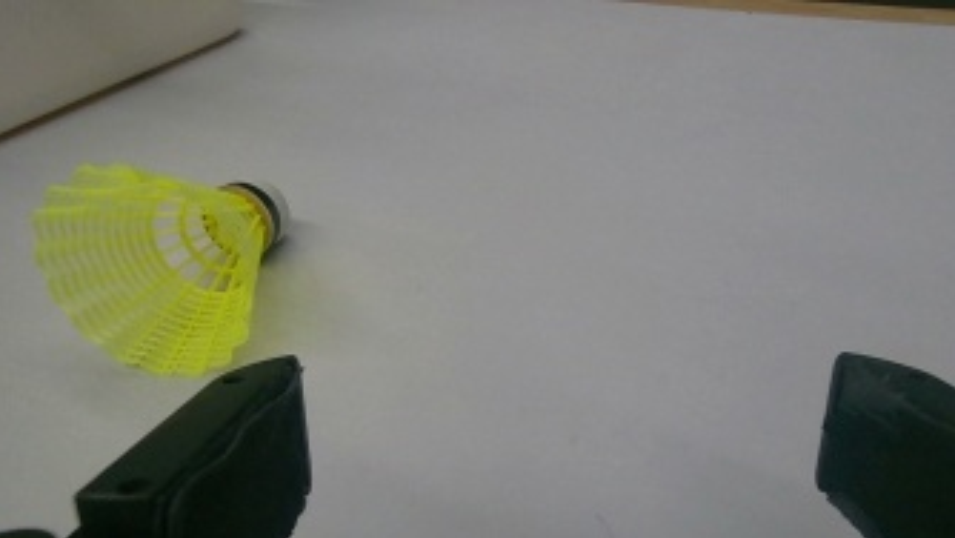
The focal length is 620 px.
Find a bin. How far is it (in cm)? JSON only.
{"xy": [47, 55], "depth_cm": 33.2}
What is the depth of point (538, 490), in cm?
15.2
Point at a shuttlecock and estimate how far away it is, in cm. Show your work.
Pixel: (155, 281)
Edge pixels: (137, 367), (166, 175)
Size in pixels = sqrt((166 - 137)**2 + (367 - 175)**2) = 194 px
True size ~ 6.0 cm
Distance from the camera = focal length * true size / size in pixels = 620 * 6.0 / 194 = 19.2 cm
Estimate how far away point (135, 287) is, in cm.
19.7
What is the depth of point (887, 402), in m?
0.079
